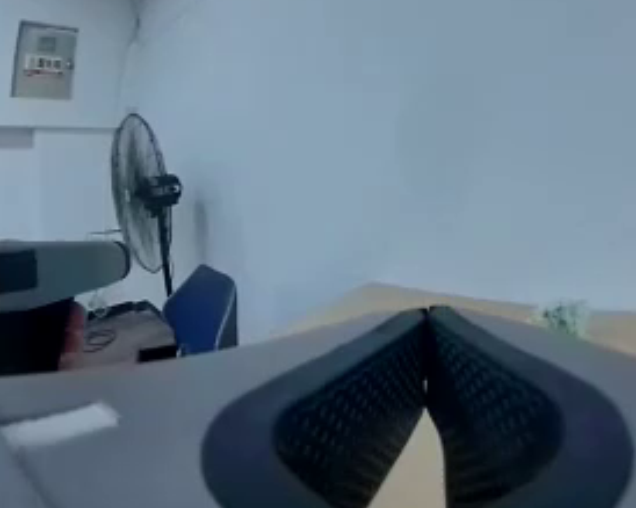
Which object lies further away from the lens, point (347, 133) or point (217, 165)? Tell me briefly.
Point (217, 165).
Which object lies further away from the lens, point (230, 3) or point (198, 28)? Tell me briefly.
Point (198, 28).
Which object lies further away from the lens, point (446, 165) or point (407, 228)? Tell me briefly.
Point (407, 228).
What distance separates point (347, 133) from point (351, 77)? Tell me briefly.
About 18.8 centimeters, straight-line.
